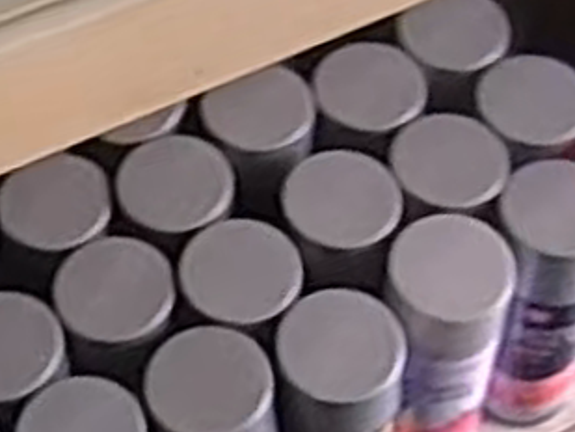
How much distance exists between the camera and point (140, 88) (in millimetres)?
384

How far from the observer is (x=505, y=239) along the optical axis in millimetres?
712

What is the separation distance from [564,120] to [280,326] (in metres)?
0.210

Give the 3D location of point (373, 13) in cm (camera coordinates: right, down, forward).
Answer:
(2.6, -6.1, 41.3)

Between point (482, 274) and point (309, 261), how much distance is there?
89 mm

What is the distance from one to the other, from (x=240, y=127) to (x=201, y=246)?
3.47 inches

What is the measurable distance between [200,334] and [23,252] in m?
0.117

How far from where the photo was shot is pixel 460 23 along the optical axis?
0.793m

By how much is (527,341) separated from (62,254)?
0.864 ft

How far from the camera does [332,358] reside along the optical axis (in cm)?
68.3

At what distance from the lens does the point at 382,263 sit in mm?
711

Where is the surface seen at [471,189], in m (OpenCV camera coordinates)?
(0.098, -0.015, 0.739)

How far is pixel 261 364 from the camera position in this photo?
26.63 inches

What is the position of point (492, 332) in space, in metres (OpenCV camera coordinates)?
(0.108, 0.062, 0.742)

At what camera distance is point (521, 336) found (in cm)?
76.9

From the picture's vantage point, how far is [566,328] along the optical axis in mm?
781

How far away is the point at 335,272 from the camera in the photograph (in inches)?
28.24
